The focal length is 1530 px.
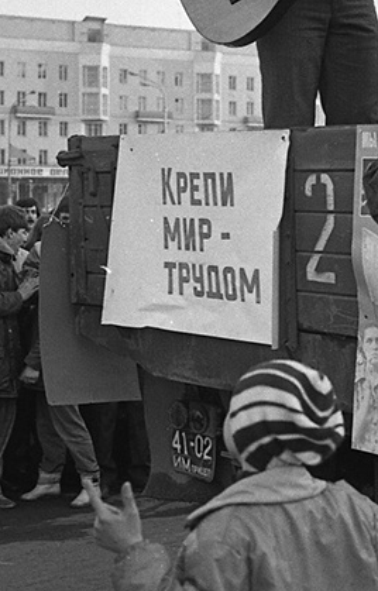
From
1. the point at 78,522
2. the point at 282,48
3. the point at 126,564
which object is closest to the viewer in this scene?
the point at 126,564

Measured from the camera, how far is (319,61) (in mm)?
5709

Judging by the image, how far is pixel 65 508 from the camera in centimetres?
934

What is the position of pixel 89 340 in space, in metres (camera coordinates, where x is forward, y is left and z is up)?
(5.95, 0.39, -0.18)

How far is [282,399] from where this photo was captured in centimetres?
295

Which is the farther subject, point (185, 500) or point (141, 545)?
point (185, 500)

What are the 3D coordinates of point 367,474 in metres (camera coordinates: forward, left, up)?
(5.05, -0.59, -0.59)

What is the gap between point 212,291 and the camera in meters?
4.93

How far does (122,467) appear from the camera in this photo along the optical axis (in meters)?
10.4

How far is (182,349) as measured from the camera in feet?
16.9

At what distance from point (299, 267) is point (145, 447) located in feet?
18.9

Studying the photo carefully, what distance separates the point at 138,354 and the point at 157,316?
27 centimetres

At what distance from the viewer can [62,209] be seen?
19.5 feet

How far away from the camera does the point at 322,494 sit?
3030 millimetres

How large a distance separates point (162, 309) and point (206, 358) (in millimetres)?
294

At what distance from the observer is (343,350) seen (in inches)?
174

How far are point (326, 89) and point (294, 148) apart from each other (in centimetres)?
128

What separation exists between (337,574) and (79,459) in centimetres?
668

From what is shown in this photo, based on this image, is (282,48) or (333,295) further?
(282,48)

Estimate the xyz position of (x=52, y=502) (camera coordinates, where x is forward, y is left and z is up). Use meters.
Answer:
(9.54, 0.85, -1.29)

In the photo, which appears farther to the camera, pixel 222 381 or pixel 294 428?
pixel 222 381

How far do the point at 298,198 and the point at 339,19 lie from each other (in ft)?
4.43

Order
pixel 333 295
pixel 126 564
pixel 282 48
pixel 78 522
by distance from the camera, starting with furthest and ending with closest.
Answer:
pixel 78 522, pixel 282 48, pixel 333 295, pixel 126 564
